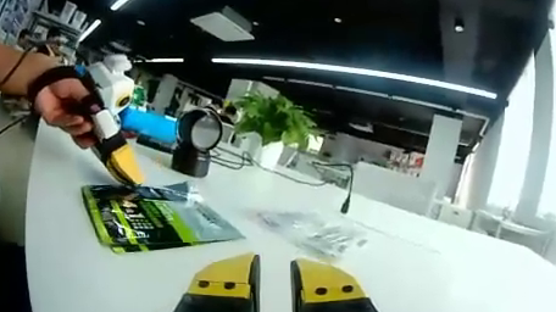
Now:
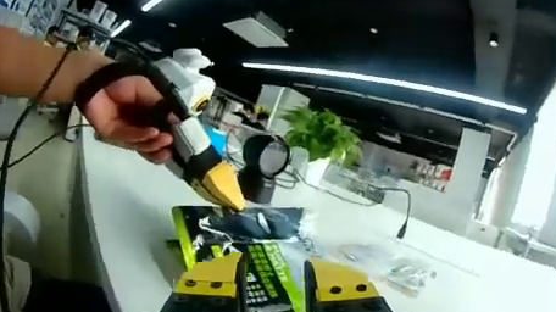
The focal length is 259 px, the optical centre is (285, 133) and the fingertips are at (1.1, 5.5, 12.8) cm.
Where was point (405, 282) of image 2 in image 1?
[323, 246]
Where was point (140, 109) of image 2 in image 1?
[72, 102]
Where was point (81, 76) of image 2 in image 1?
[32, 75]
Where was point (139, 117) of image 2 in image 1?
[71, 108]
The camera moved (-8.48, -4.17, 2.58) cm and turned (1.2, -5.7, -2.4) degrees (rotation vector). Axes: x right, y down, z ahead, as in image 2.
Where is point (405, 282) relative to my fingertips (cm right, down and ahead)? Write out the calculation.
In image 1: (323, 246)
Lens distortion: too large to triangulate
Depth ≈ 27.5 cm
Right of the camera ≈ 16.0 cm
Down from the camera ≈ 19.8 cm
From the fingertips = (right, down, depth) - fingertips = (16.0, 19.8, 27.5) - (1.1, 5.5, 12.8) = (14.9, 14.3, 14.7) cm
Would closing now pinch that exact spot? no
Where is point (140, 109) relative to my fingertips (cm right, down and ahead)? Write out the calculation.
In image 1: (72, 102)
Lens distortion: too large to triangulate
Depth ≈ 23.4 cm
Right of the camera ≈ -14.7 cm
Down from the camera ≈ -2.5 cm
From the fingertips = (right, down, depth) - fingertips = (-14.7, -2.5, 23.4) - (1.1, 5.5, 12.8) = (-15.8, -8.0, 10.6) cm
Would closing now pinch that exact spot? no
